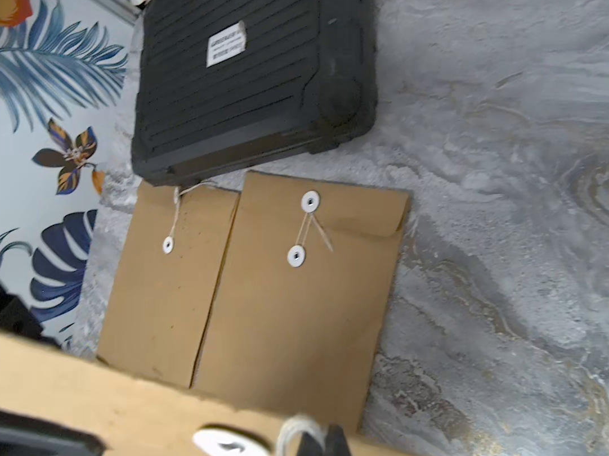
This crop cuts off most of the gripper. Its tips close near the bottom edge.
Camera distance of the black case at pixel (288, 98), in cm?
40.1
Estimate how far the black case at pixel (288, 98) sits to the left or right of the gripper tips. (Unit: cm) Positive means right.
-4.4
